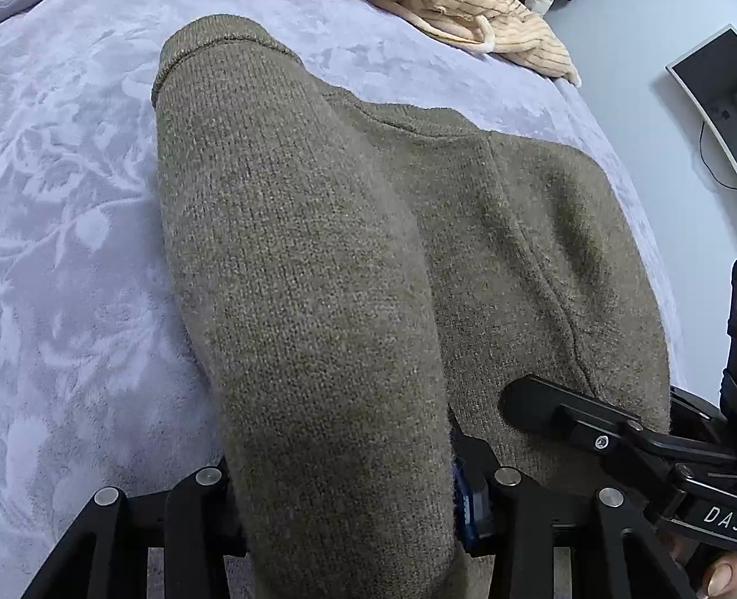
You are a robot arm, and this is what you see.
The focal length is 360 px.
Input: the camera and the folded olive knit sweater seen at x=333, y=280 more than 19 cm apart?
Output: no
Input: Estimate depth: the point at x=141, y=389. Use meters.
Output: about 0.122 m
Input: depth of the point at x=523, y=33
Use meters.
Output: about 0.449 m
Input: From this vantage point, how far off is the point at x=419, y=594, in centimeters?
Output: about 5.9 cm
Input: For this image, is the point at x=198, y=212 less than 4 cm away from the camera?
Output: no
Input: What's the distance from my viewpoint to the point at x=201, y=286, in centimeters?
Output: about 8.0 cm
